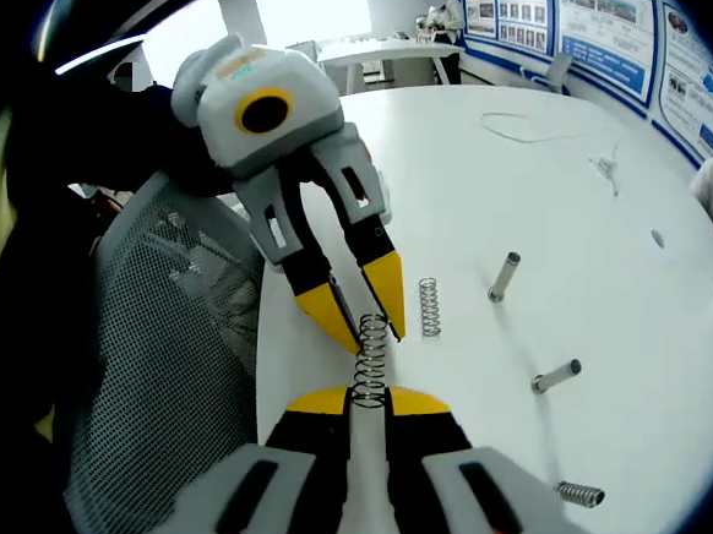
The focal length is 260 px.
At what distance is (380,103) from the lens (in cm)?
55.3

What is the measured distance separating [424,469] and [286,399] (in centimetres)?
17.8

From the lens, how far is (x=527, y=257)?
23.2 centimetres

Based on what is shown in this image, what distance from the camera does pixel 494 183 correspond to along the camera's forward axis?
0.309 metres

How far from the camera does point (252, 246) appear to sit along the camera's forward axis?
11.90 inches

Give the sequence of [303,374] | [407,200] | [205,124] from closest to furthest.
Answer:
[205,124]
[303,374]
[407,200]

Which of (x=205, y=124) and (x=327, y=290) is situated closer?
(x=205, y=124)

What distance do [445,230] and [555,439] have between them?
242 millimetres

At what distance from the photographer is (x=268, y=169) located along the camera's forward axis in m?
0.144

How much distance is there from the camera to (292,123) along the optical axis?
115 mm

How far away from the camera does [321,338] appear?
22.5cm

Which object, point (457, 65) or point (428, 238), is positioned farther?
point (457, 65)

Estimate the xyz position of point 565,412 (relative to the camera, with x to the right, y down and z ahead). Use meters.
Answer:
(0.173, 0.123, 0.136)

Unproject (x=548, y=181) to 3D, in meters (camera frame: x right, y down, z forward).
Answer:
(0.290, -0.130, 0.297)

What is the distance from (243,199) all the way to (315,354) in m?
0.143

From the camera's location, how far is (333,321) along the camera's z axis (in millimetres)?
143

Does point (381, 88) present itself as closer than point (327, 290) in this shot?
No

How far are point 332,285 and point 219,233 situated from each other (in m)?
0.194

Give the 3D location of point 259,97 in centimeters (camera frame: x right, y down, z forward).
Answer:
(-4.4, -7.4, 8.9)

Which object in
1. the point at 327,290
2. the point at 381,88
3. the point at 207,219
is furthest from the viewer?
the point at 381,88

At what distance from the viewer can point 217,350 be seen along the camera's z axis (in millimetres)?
215

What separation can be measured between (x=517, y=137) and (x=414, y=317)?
0.422 m

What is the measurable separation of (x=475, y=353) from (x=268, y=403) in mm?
184
